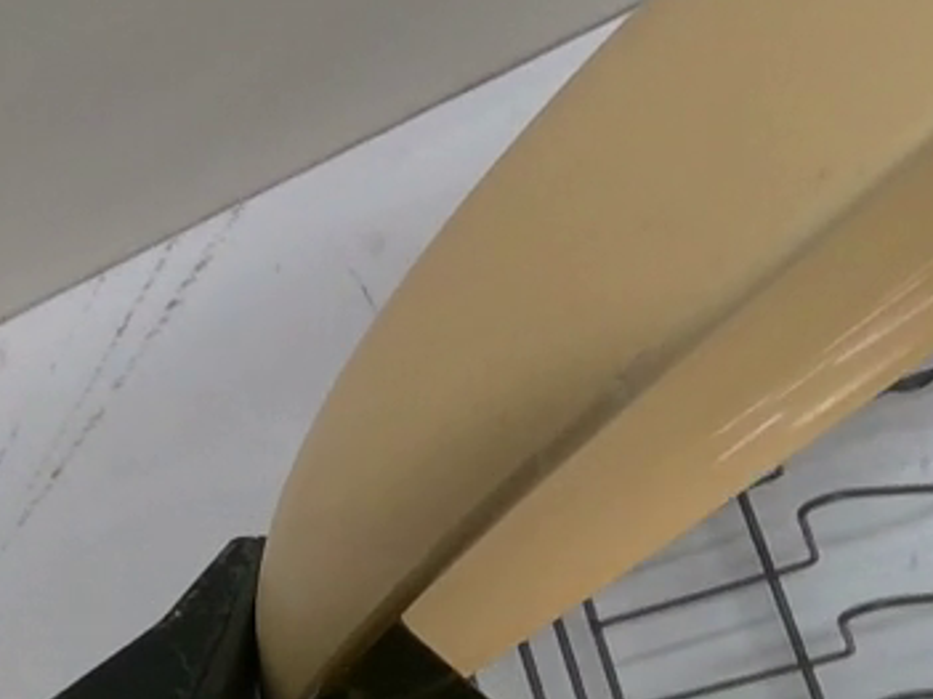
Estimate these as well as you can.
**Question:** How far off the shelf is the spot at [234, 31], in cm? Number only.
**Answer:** 10.5

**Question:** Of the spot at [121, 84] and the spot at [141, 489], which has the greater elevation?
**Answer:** spot at [121, 84]

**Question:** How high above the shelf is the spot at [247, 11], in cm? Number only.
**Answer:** 11.0

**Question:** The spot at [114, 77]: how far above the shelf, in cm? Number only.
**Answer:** 11.5

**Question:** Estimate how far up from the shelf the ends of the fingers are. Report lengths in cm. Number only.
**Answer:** 26.3

